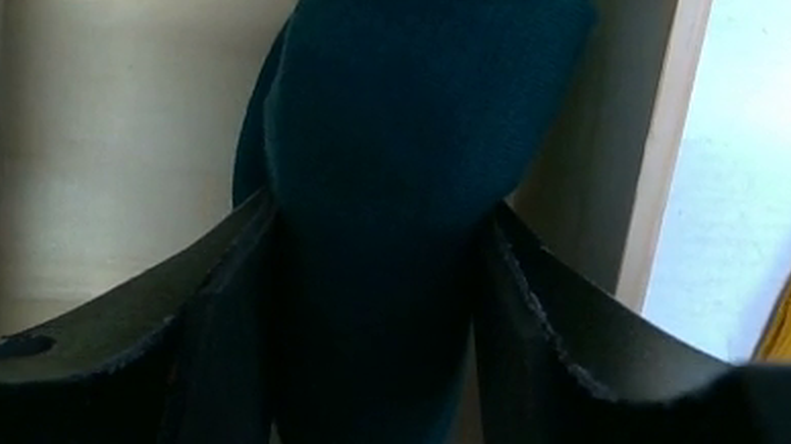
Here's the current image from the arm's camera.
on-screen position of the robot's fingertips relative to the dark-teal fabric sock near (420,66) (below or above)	Below
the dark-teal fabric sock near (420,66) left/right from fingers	Right 7 mm
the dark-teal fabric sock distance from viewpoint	113 mm
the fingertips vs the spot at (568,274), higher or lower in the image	Higher
